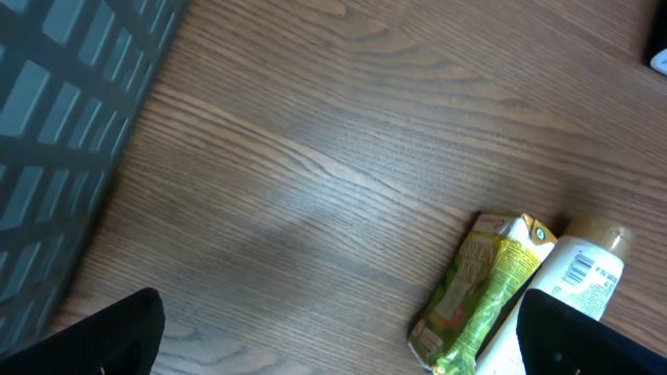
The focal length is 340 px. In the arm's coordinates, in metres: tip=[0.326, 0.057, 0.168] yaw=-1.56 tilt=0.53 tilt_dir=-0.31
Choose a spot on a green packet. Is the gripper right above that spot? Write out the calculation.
Green packet: at (508, 245)
Spot straight below the gripper: (292, 240)
Error right in the image ≈ 0.150 m
Error up in the image ≈ 0.000 m
Image right, in the arm's axes = (cos(yaw), sin(yaw)) = (cos(-1.56), sin(-1.56)) = (0.011, -1.000)
Image up, in the arm's axes = (-sin(yaw), cos(yaw)) = (1.000, 0.011)
Move = error right × image right + error up × image up = 0.150 × (0.011, -1.000) + 0.000 × (1.000, 0.011) = (0.002, -0.150) m
New position = tip + move = (0.326, 0.057) + (0.002, -0.150) = (0.328, -0.093) m
Distance to move = √(0.002² + (-0.150)²) = 0.150 m
Lined up (within 0.02 m)? 0.150 ≥ 0.02, so no
